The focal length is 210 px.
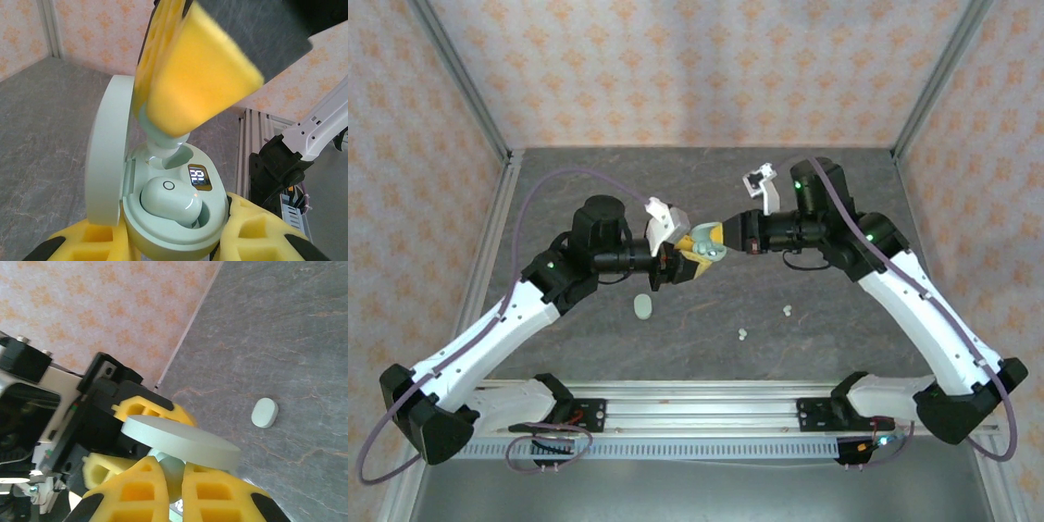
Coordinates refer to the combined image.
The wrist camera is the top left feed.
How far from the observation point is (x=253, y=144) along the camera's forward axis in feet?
2.01

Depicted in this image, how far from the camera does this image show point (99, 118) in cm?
6.3

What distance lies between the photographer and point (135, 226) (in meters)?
0.07

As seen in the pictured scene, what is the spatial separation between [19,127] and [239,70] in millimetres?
589

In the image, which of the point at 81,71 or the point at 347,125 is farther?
the point at 81,71

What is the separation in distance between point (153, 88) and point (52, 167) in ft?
1.51

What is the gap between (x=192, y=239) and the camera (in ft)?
0.21

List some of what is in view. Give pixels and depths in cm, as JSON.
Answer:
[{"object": "charging case", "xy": [169, 242], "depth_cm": 6.3}, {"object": "earbud", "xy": [163, 151], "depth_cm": 9.3}]

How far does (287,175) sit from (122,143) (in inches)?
16.59

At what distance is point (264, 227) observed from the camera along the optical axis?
0.215 ft

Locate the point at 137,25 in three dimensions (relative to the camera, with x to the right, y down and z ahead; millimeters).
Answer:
(-106, -329, 665)

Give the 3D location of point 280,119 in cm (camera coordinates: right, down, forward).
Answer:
(36.8, -3.9, 71.9)

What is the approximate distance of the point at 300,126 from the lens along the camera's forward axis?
1.273 ft

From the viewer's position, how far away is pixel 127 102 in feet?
0.22

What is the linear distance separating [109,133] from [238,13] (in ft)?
0.17

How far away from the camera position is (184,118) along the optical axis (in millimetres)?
70

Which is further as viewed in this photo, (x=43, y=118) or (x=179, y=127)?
(x=43, y=118)
